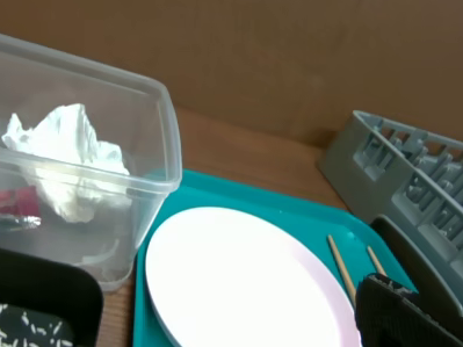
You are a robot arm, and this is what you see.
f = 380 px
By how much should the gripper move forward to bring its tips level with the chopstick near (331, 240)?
about 279 mm

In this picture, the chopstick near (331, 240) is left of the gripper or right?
right

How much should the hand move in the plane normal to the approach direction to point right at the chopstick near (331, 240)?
right 177 mm, down 209 mm

